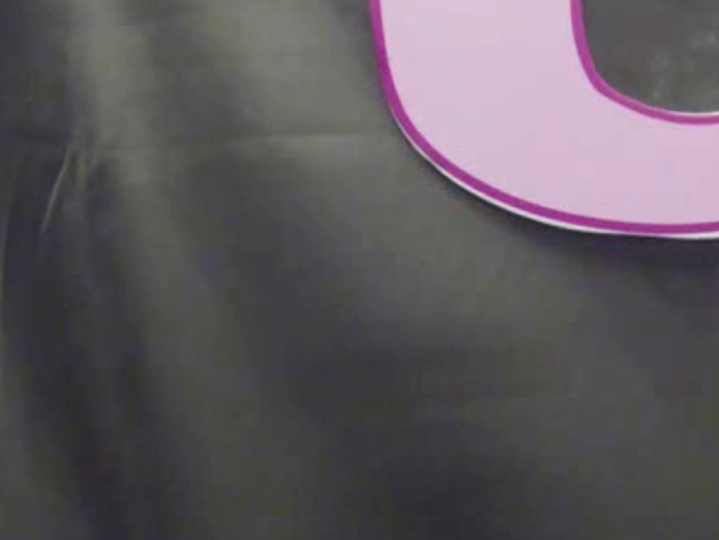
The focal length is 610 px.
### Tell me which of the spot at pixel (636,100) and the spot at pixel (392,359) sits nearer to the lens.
spot at pixel (636,100)

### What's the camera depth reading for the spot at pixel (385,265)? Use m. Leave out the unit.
0.309

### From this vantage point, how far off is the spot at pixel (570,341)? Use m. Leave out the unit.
0.301

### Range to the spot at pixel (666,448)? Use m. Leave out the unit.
0.299

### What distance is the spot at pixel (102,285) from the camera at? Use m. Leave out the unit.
0.301

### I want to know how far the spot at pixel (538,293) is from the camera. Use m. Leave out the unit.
0.301

